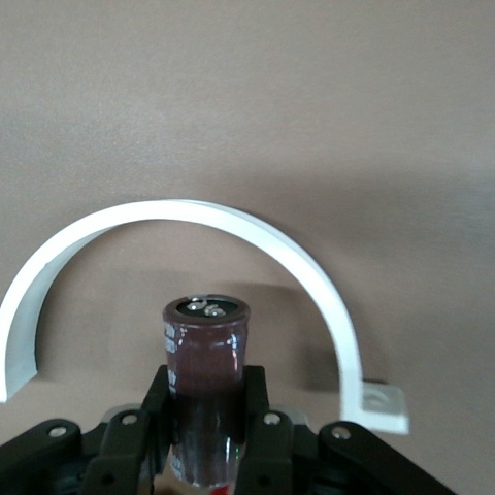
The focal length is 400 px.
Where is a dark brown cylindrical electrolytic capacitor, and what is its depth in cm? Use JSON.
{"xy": [205, 325], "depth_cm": 12.4}
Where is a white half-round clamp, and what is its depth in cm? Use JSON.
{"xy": [374, 406], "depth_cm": 16.3}
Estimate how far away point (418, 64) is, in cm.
15.6
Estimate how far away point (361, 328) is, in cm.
17.8
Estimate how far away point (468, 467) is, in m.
0.18
